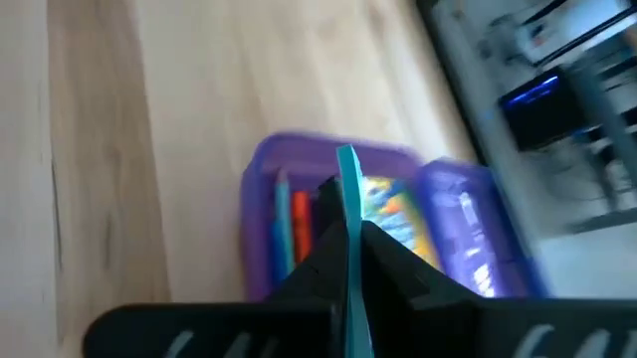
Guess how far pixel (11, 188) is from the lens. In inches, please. 5.5
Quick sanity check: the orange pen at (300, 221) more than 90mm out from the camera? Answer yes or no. Yes
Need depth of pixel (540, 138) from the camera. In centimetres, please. 235.5
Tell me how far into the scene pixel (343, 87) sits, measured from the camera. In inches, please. 11.2
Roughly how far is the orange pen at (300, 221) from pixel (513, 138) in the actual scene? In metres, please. 2.781
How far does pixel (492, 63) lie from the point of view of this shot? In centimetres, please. 283.3
